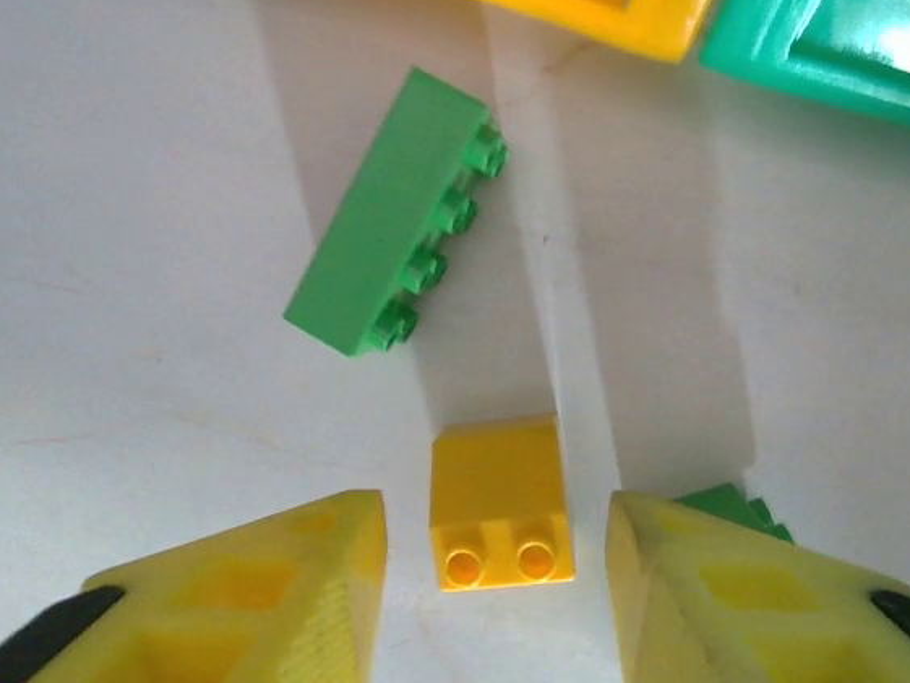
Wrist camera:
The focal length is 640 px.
[request] which direction should the gripper slide sideways so it gets farther from the green brick at pixel [391, 213]?
[reply] Right
[request] The gripper should steer clear of the green brick at pixel [391, 213]. Does that mean moving down or up in the image?
[reply] Down
[request] For the gripper to back away from the small brick at pixel [497, 521], is the correct image-space direction up or down?
[reply] Up
[request] Out of reach or not: with a 3 centimeters straight-line reach from the fingertips, is the yellow brick at pixel [495, 481] out of reach?
[reply] Yes
